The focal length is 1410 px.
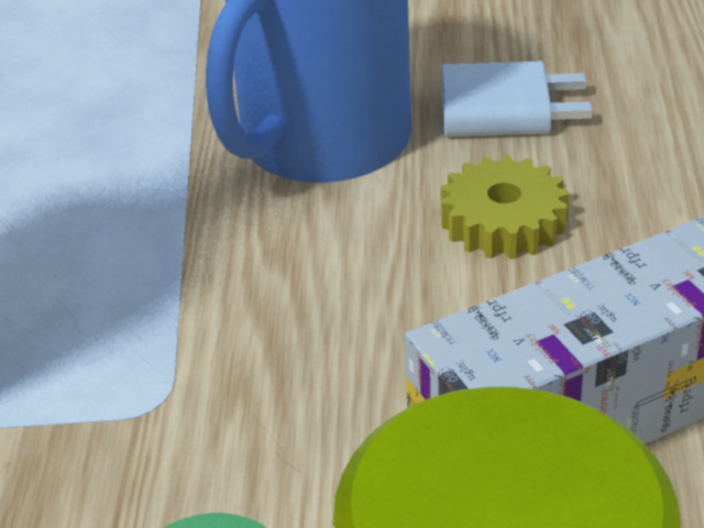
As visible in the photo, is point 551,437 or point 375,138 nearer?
point 551,437

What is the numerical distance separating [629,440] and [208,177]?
302 mm

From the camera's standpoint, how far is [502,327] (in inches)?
16.91

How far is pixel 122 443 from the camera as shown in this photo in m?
0.467

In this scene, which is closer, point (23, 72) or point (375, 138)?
point (375, 138)

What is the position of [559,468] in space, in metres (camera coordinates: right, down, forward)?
(0.045, 0.044, 0.306)

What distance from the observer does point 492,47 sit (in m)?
0.644

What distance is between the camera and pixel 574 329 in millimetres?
427

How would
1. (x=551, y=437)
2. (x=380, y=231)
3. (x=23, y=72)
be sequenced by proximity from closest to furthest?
(x=551, y=437)
(x=380, y=231)
(x=23, y=72)

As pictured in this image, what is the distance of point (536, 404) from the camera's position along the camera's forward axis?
0.320m

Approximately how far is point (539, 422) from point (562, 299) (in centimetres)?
12.6

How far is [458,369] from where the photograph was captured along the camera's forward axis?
16.40 inches

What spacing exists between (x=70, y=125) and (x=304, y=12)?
0.463 ft

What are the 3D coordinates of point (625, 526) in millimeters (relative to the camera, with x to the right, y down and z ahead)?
(57, 54, 293)

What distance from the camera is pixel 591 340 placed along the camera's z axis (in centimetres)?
42.3

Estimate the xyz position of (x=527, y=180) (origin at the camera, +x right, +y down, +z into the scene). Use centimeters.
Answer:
(6.8, -3.2, 54.5)

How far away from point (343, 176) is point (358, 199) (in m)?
0.014

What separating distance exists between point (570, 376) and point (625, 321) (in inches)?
1.10

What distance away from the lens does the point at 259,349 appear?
499 millimetres

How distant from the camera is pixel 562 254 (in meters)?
0.530

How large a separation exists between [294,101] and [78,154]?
0.344 feet

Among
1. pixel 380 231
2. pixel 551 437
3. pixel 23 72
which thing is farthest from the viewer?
pixel 23 72
